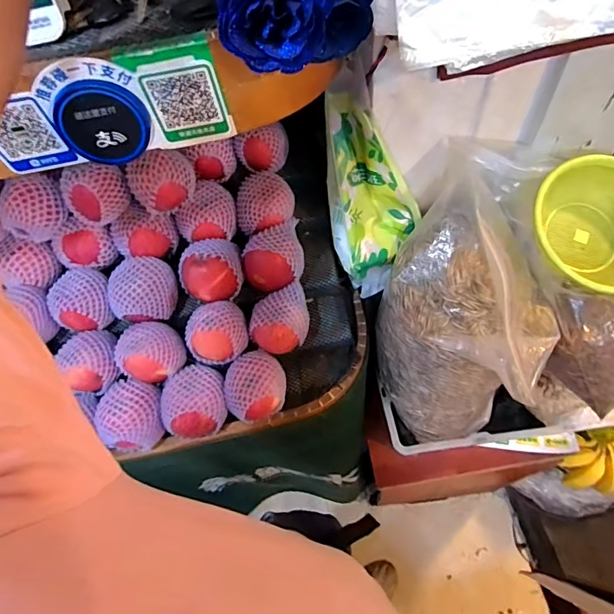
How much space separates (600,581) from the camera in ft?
4.10

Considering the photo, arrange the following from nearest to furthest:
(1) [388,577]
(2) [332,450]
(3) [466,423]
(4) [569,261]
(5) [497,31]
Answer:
(5) [497,31], (4) [569,261], (3) [466,423], (2) [332,450], (1) [388,577]

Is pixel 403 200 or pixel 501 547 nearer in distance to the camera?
pixel 403 200

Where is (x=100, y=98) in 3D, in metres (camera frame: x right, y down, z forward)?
(-0.182, -0.185, 0.376)

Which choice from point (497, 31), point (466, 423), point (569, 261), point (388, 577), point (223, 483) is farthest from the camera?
point (388, 577)

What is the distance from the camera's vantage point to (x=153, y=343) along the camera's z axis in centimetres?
66.9

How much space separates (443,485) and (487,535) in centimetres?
36.6

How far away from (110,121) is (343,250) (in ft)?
1.39

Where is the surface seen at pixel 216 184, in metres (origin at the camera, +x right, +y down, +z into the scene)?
(-0.152, -0.207, 0.719)

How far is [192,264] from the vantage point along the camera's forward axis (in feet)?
2.23

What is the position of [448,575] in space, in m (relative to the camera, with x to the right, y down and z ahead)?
(0.434, 0.815, 1.387)

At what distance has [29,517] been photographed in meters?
0.22

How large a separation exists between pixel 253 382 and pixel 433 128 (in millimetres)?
464

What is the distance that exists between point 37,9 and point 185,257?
369mm

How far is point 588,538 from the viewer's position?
128.1cm

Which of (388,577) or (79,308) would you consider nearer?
(79,308)

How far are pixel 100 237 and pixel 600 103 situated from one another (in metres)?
0.79

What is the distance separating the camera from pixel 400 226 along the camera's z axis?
74.3cm

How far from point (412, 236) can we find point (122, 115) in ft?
1.50

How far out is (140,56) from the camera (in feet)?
1.18

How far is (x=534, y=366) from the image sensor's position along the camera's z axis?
54.6cm

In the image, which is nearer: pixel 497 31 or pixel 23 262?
pixel 497 31

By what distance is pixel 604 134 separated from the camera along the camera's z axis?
650 mm
